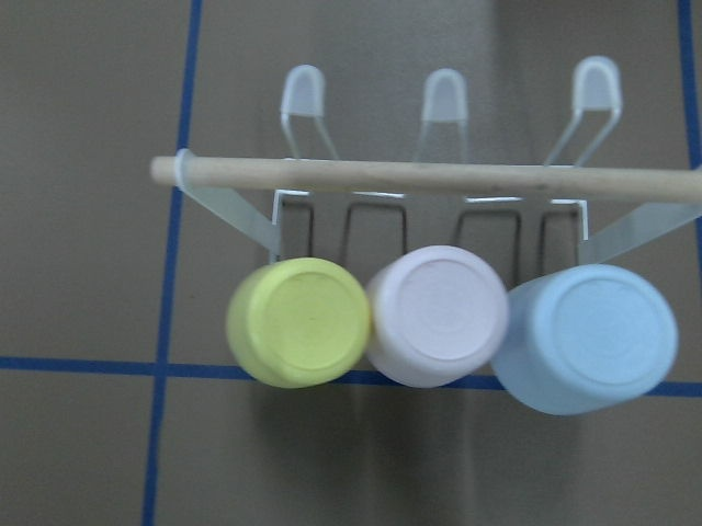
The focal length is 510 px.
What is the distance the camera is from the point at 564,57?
396 millimetres

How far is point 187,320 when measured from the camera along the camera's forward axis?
39.7cm

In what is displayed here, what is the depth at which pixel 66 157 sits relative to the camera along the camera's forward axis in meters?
0.435

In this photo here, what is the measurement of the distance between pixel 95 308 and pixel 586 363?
0.363 metres

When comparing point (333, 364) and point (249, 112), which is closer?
point (333, 364)

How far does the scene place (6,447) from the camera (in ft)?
1.303

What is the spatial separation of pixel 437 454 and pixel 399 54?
31.1 centimetres

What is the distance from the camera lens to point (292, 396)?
37.7 cm

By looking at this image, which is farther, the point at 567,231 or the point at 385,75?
the point at 385,75

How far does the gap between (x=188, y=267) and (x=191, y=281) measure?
0.037 feet

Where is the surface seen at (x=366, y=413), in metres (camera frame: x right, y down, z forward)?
(0.011, 0.111, 0.369)

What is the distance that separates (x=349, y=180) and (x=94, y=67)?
1.146 ft

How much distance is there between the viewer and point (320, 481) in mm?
365

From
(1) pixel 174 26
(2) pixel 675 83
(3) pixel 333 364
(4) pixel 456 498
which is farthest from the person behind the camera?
(1) pixel 174 26

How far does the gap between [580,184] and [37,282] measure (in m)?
0.414

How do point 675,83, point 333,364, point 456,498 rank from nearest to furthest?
point 333,364
point 456,498
point 675,83

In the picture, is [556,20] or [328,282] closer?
[328,282]

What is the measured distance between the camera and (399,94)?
1.337 feet

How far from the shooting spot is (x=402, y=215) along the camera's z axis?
1.278 ft

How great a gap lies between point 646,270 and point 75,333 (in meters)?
0.437

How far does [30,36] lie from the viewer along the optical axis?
46.0 cm

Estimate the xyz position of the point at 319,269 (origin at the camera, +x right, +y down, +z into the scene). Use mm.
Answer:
(-15, 4, 232)

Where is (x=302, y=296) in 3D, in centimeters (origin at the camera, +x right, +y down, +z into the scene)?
(-2.3, 1.6, 22.9)
